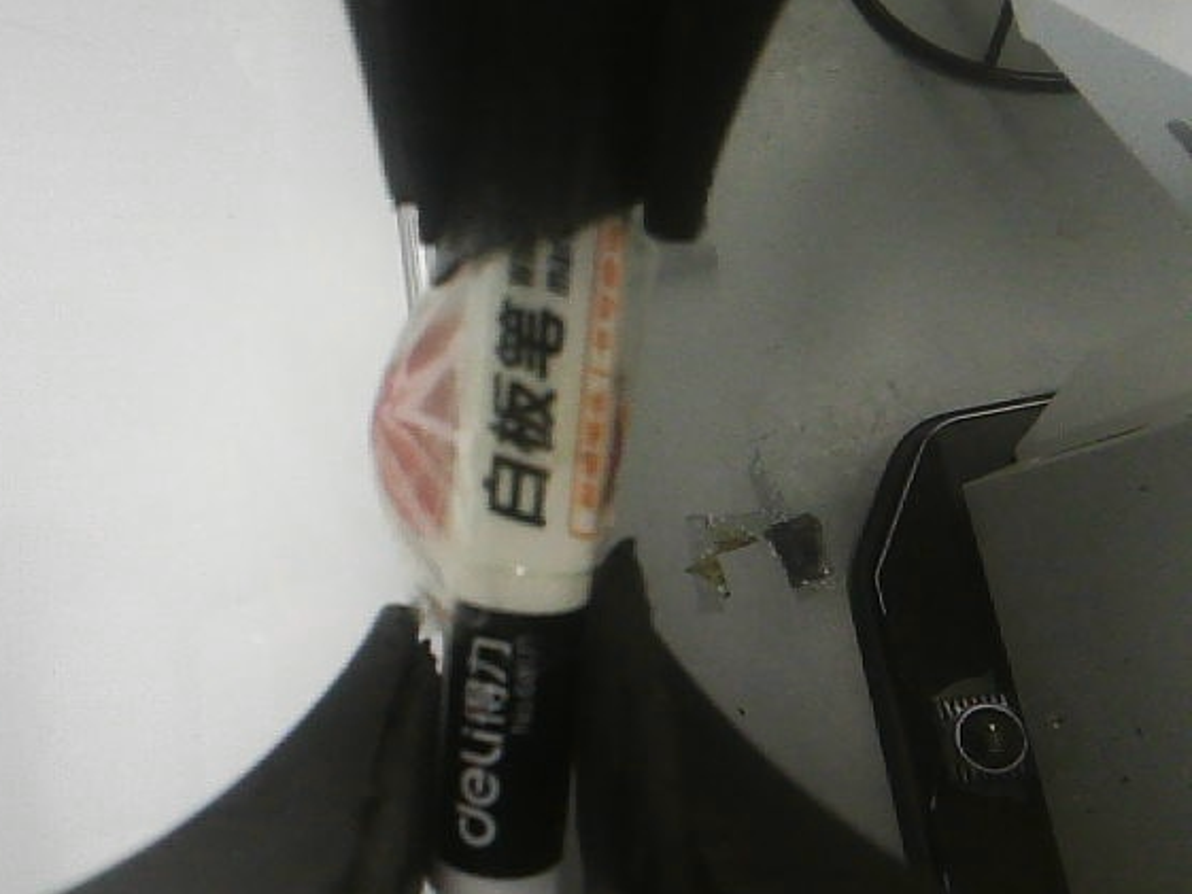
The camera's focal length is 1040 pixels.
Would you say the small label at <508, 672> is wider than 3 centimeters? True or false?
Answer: false
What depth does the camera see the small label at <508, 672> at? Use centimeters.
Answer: about 10.6 centimeters
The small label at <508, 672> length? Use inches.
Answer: about 1.1 inches
